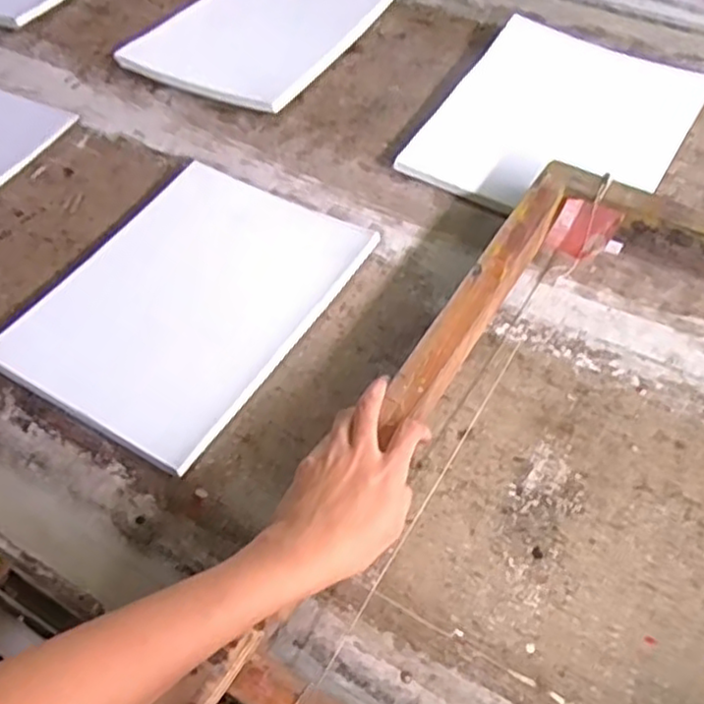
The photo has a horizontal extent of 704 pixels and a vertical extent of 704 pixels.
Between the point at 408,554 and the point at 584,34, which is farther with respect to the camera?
the point at 584,34

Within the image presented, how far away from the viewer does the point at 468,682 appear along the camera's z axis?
0.422 metres

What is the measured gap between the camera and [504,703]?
41.4cm

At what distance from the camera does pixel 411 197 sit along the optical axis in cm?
68.9

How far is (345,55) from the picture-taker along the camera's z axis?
0.831 meters

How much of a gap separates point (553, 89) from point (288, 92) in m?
0.283

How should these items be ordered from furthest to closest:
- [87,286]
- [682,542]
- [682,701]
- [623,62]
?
1. [623,62]
2. [87,286]
3. [682,542]
4. [682,701]

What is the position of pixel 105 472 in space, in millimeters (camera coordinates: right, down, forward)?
(-185, 91, 531)

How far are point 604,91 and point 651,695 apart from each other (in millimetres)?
597

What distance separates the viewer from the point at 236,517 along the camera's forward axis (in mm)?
503

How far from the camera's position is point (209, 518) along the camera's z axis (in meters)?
0.502

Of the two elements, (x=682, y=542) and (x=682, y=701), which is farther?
(x=682, y=542)

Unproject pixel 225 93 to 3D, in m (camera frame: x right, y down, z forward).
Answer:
(-0.139, -0.283, 0.803)

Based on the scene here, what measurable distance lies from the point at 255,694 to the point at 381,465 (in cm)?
15.2

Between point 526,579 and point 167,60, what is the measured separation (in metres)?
0.686

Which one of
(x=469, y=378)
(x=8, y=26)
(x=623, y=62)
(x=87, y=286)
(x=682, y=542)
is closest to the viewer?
(x=682, y=542)

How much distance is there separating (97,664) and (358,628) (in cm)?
17.7

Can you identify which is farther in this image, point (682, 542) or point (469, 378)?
point (469, 378)

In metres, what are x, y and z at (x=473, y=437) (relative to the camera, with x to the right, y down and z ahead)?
(0.092, 0.065, 0.528)

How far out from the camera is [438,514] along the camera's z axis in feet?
1.608

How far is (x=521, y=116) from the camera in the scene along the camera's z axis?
732 millimetres

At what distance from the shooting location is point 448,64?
0.811 metres

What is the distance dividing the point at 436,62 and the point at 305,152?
20.4cm
